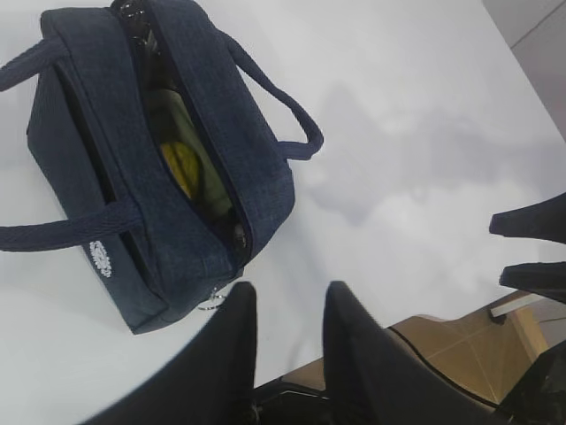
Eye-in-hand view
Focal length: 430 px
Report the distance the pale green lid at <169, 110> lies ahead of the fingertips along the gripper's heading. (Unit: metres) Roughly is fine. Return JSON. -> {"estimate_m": 0.29}
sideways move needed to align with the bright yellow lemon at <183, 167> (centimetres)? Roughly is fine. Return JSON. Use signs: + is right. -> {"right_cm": -9}
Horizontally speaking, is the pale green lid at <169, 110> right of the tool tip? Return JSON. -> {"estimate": false}
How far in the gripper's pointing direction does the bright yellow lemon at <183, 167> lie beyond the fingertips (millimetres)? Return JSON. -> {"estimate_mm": 245}
